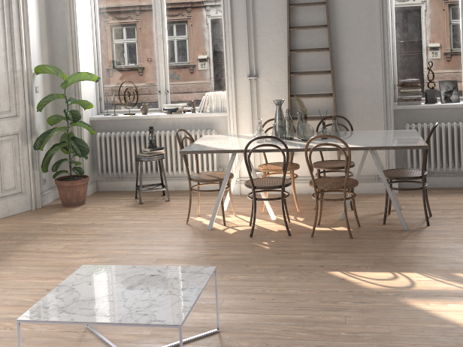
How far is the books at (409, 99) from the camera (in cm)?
764.8
